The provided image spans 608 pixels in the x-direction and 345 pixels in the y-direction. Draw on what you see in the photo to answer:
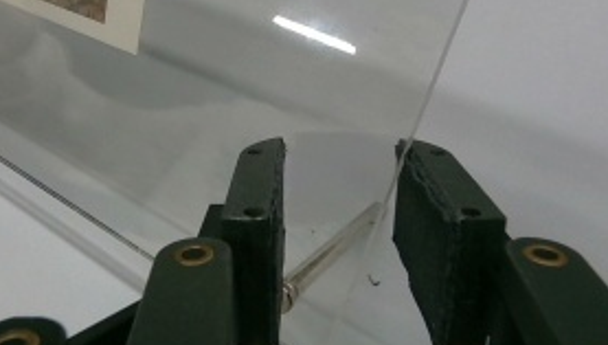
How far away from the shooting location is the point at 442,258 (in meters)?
0.079

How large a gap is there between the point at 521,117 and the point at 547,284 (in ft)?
0.473

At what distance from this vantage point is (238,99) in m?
0.208

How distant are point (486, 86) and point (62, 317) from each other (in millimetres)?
184

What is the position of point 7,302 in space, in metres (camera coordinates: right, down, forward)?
(-0.101, 0.044, 0.164)

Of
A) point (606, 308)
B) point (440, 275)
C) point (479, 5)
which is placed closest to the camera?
point (606, 308)

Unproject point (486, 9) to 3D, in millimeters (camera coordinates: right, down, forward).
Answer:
(88, -79, 228)

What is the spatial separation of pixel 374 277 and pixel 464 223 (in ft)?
0.292

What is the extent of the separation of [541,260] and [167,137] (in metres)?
0.164

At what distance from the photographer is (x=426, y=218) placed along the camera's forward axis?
86mm

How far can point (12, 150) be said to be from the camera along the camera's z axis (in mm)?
206

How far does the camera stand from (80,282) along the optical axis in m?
0.166

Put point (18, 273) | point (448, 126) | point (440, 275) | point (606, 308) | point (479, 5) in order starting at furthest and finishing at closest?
point (479, 5)
point (448, 126)
point (18, 273)
point (440, 275)
point (606, 308)

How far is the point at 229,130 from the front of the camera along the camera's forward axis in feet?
0.658

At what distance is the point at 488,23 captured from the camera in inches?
8.77

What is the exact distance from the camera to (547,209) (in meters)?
0.171

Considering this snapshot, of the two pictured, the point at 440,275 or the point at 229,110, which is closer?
the point at 440,275

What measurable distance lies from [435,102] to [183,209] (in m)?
0.112

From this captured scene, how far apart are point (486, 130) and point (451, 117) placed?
15mm

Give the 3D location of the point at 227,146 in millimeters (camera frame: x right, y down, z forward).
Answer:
(-32, -11, 197)

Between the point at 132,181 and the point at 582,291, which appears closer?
the point at 582,291

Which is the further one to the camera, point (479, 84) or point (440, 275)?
point (479, 84)

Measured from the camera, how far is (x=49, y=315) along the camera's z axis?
161 millimetres
